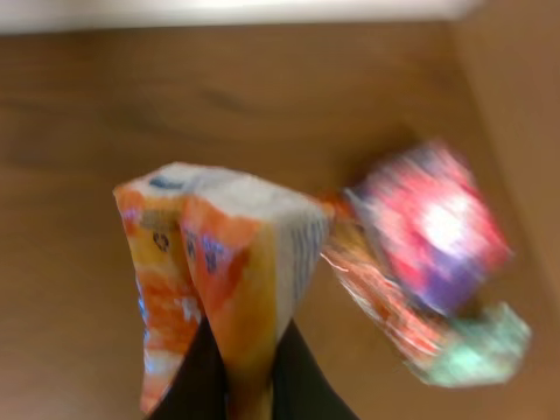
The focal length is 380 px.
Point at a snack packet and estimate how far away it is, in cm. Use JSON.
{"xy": [420, 205], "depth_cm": 34.2}
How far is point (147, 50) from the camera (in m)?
0.329
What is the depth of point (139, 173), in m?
0.304
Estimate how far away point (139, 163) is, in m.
0.306
